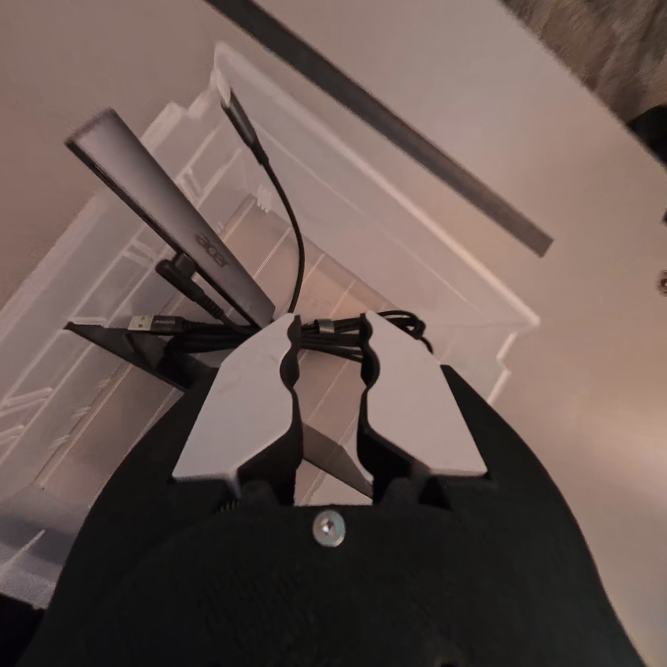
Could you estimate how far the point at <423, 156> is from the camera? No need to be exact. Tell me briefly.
26 cm, roughly.
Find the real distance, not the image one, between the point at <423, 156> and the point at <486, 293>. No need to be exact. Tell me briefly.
Estimated: 17 cm.
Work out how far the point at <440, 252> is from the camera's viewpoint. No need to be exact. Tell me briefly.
Depth: 16 cm.
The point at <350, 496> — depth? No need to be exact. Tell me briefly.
Around 25 cm.
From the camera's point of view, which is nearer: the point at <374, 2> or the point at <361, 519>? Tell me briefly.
The point at <361, 519> is closest.
